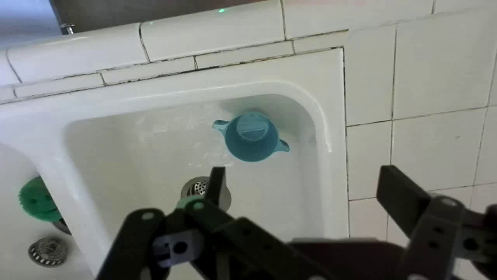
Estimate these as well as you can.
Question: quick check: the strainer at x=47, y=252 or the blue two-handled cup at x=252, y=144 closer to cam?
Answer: blue two-handled cup

